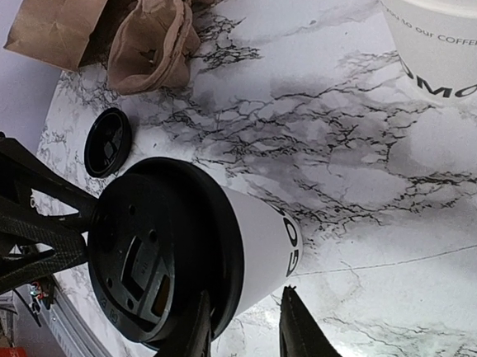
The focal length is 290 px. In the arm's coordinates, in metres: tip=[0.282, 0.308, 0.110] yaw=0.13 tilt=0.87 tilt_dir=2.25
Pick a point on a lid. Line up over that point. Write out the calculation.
Lid: at (109, 142)
Going straight down, the gripper lands at: (245, 304)
Error right in the picture ≈ -0.261 m
Error up in the picture ≈ 0.136 m
Picture right, in the arm's axes = (cos(yaw), sin(yaw)) = (cos(0.13), sin(0.13)) = (0.992, 0.130)
Picture up, in the arm's axes = (-sin(yaw), cos(yaw)) = (-0.130, 0.992)
Move = error right · picture right + error up · picture up = -0.261 · (0.992, 0.130) + 0.136 · (-0.130, 0.992) = (-0.277, 0.101) m
Target = tip + move = (0.282, 0.308) + (-0.277, 0.101) = (0.005, 0.409) m
Distance to move = √((-0.277)² + 0.101²) = 0.295 m
Lined up before moving (within 0.02 m)? 0.295 ≥ 0.02, so no
